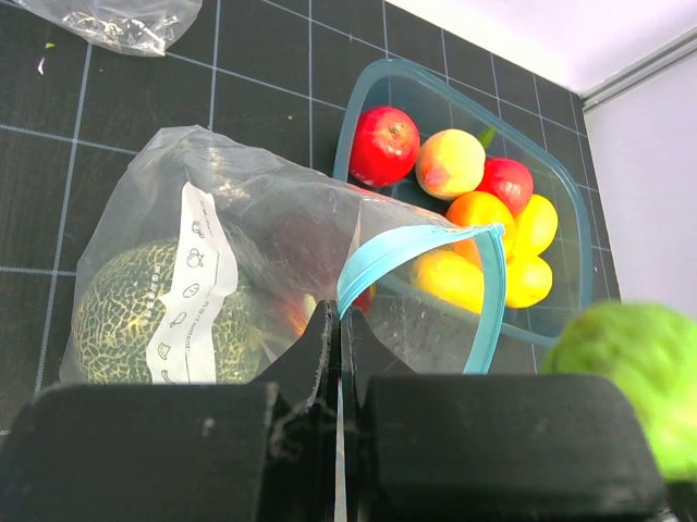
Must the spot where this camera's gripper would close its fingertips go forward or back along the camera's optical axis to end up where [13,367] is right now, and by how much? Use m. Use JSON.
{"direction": "forward", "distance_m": 0.134}

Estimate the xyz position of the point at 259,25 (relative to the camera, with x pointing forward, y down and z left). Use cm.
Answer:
(45.7, -25.7, 9.7)

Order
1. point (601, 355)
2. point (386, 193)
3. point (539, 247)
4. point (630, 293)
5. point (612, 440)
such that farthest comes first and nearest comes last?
1. point (630, 293)
2. point (539, 247)
3. point (386, 193)
4. point (601, 355)
5. point (612, 440)

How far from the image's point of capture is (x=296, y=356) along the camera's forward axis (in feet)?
0.324

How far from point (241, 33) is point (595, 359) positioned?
446 mm

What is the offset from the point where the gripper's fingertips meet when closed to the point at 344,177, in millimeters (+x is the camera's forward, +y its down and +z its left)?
(216, -91, 1)

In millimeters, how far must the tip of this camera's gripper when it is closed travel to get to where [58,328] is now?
255

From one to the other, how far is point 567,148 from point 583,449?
0.810 m

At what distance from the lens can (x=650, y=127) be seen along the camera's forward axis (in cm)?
73.6

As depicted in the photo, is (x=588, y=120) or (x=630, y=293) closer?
(x=630, y=293)

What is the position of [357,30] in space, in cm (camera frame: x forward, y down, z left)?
(53.2, -29.2, -1.0)

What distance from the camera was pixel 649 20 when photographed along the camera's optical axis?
66.1 centimetres

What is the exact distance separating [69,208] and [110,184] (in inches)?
1.41

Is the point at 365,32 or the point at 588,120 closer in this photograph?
the point at 365,32

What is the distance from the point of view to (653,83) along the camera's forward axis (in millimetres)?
738

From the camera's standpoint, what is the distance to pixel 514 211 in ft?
1.664

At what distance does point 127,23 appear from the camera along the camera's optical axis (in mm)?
355

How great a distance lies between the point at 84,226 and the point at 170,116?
4.93 inches

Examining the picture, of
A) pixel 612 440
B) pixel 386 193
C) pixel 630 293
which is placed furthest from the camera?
pixel 630 293

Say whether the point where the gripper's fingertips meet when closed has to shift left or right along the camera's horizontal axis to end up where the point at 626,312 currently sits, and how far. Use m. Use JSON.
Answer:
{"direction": "right", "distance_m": 0.111}

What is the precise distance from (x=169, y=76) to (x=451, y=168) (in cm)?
29.2

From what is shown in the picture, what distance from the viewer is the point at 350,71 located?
509 millimetres

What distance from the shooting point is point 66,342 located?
0.988 ft

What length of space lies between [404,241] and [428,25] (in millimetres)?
594

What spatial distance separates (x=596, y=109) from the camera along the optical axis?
32.38 inches

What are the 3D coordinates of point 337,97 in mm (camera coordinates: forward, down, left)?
(488, -190, 14)

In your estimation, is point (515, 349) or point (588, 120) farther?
point (588, 120)
